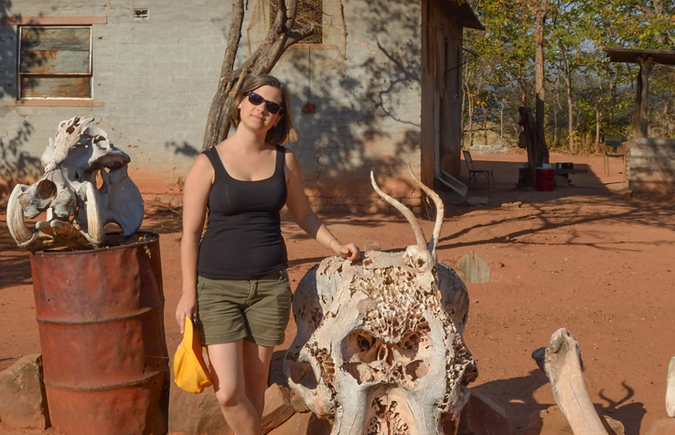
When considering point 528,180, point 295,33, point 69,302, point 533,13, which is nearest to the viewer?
point 69,302

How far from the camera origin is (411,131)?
12.6 meters

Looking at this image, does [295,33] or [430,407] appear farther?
[295,33]

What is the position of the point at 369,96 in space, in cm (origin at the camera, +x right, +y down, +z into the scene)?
(51, -191, 1267)

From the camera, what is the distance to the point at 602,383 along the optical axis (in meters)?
5.13

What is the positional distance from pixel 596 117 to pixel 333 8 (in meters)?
18.7

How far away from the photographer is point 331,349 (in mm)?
3367

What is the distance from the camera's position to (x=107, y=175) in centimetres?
430

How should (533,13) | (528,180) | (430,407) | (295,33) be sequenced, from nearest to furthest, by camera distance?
(430,407) < (295,33) < (533,13) < (528,180)

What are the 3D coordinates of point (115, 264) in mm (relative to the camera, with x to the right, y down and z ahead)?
(-1114, 234, 3915)

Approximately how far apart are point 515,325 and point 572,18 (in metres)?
19.8

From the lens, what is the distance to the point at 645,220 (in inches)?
487

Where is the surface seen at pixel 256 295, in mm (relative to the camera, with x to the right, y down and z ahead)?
(-343, 329, 3334)

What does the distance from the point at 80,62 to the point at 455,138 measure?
8.11 meters

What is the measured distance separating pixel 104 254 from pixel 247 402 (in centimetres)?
110

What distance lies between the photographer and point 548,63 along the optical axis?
31.5 metres

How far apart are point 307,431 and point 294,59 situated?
933 cm

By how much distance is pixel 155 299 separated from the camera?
4092 mm

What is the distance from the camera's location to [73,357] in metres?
3.96

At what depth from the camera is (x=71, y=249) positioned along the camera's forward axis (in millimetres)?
4042

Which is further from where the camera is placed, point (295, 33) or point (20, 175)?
point (20, 175)

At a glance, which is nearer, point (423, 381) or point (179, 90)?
point (423, 381)

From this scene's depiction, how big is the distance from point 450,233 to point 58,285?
7.69 metres
